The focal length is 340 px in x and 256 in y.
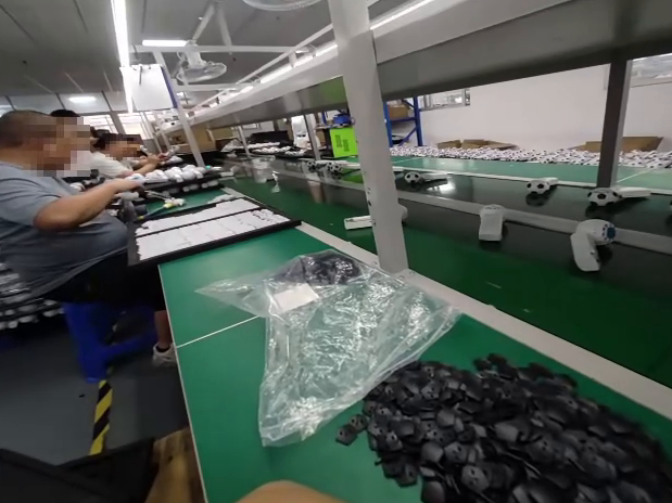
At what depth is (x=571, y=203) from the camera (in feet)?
3.125

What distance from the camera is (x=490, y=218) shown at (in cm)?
73.9

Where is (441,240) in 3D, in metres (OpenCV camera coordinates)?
(0.231, -0.035, 0.727)

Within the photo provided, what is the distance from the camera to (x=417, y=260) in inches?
25.74

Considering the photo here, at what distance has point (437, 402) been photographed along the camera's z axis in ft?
1.145

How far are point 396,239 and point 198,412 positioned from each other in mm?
391

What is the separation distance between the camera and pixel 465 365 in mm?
398

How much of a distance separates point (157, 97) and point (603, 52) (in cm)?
201.7

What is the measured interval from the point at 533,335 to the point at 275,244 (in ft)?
2.008

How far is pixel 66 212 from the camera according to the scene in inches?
41.12

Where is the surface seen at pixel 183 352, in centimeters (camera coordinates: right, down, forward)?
(-20.4, 17.6, 51.3)

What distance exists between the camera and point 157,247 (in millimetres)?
947

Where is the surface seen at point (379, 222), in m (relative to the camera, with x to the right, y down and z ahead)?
(0.075, -0.067, 0.571)

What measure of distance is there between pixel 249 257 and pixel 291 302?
296 millimetres

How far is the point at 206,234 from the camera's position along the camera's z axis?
0.954 metres

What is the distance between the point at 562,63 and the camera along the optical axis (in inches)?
30.24

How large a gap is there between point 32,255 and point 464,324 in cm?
142.0
